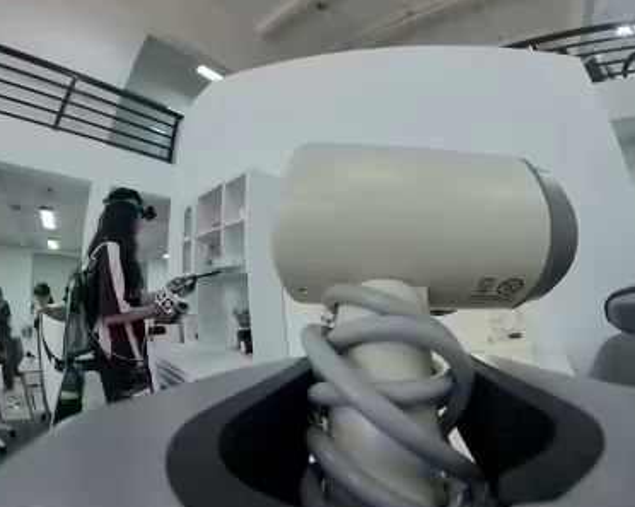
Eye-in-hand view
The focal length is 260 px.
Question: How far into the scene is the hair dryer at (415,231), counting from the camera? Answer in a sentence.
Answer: It's about 2.9 in away.

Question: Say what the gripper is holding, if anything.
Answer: Nothing that can be seen

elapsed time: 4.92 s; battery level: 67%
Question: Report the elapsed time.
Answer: 4.92 s

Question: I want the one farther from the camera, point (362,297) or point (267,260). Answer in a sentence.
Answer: Point (267,260) is farther.

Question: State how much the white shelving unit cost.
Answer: I can't tell the shelving unit's price from a photo.

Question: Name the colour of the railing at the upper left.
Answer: The railing is black.

